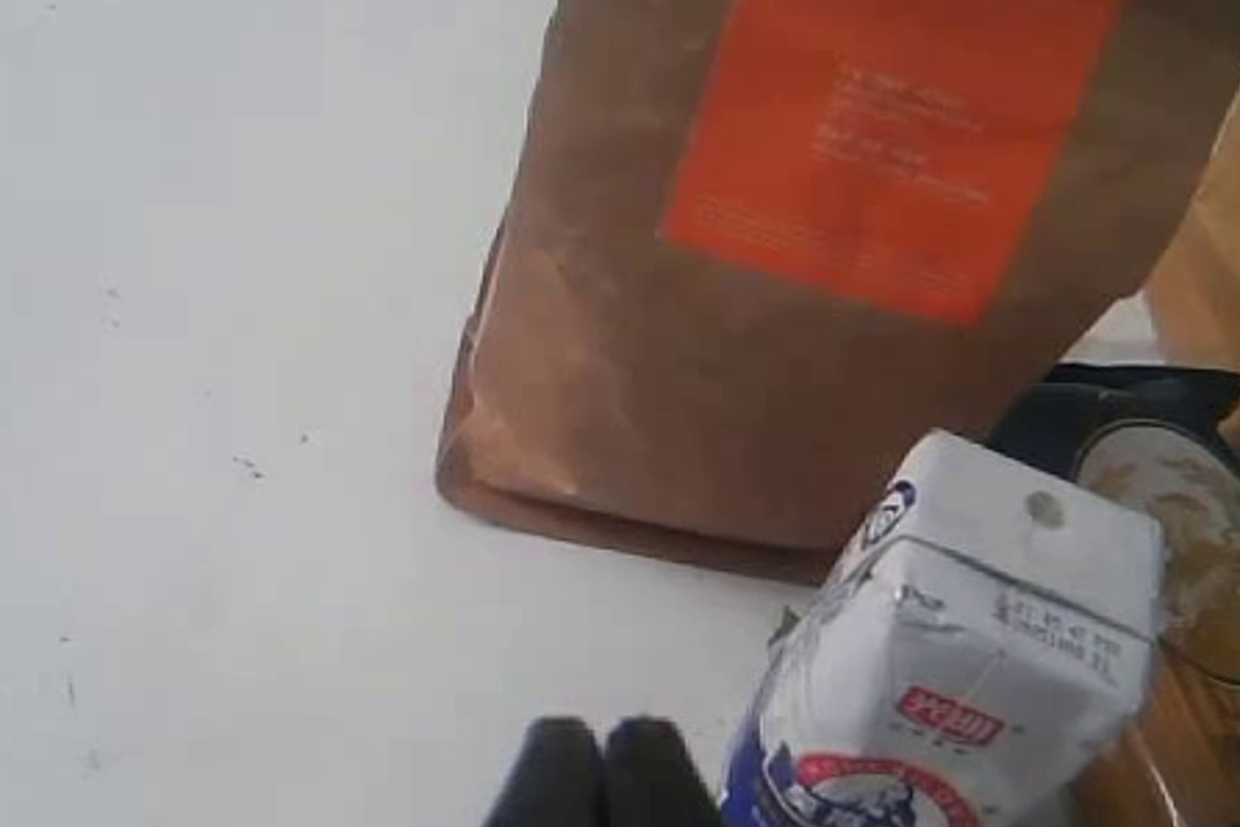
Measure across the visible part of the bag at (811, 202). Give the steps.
Real size ≈ 12.1 cm
Opposite edges: (530, 125), (1135, 291)
Size in the image = √((1135 − 530)² + (291 − 125)²) = 627 px
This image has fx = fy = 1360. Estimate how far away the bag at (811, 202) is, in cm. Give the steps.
Distance from the camera = focal length × real size / size in the image = 1360 × 12.1 / 627 = 26.2 cm
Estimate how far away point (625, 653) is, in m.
0.312
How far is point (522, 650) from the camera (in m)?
0.306
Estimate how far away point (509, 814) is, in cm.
9.7
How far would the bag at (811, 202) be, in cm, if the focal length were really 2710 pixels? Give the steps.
Distance from the camera = focal length × real size / size in the image = 2710 × 12.1 / 627 = 52.3 cm
